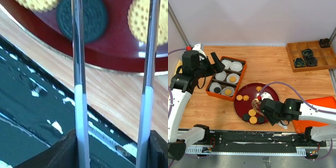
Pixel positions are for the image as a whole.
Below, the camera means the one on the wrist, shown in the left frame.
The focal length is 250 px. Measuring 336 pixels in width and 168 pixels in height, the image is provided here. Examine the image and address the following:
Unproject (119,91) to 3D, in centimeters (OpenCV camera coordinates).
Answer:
(3.8, 0.8, 25.8)

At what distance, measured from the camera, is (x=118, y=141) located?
0.281m

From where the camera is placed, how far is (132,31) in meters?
0.223

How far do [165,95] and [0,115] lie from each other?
18.1cm

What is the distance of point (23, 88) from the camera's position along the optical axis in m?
0.271

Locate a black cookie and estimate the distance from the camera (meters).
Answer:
[92, 16], 0.221 meters

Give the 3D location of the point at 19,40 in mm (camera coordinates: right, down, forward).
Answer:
(-61, -41, 253)

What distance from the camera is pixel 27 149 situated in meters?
0.293

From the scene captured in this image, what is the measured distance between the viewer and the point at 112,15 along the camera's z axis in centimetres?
23.0

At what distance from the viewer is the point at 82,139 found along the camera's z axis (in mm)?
128

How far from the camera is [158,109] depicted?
260 mm

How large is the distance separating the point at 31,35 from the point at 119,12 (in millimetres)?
81

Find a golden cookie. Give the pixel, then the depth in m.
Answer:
(167, 13), 0.210 m

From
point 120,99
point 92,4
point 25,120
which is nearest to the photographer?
point 92,4

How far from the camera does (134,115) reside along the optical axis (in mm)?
266

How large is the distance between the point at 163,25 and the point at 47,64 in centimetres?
12.0

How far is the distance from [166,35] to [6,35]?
0.152 meters

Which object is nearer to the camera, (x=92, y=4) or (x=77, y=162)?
(x=77, y=162)

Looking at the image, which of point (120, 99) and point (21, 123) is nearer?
point (120, 99)
